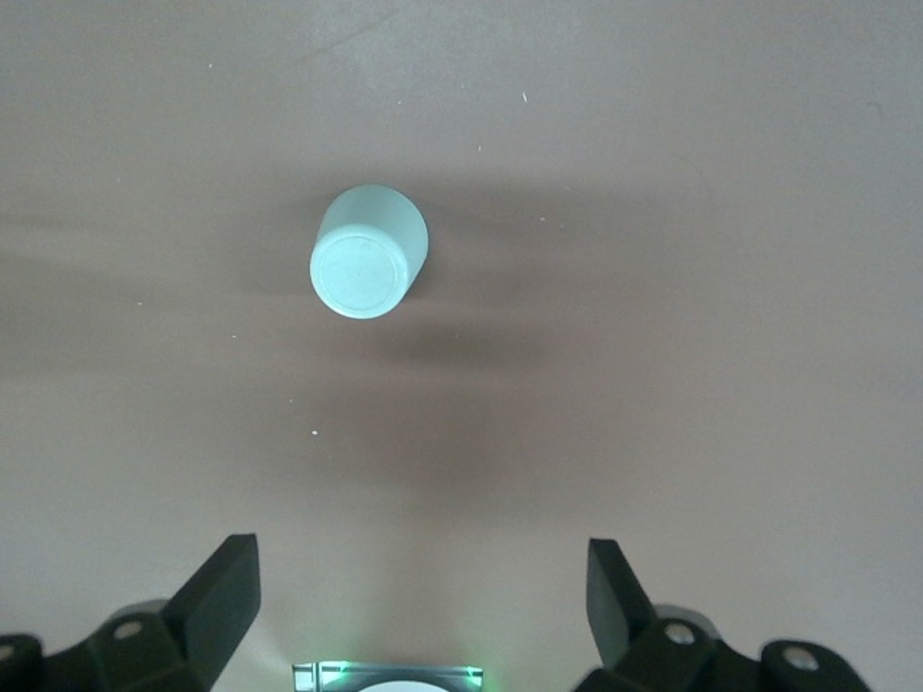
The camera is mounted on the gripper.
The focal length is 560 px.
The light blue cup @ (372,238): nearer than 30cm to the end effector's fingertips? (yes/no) yes
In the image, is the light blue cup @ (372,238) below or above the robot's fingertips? above
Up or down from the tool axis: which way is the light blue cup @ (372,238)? up
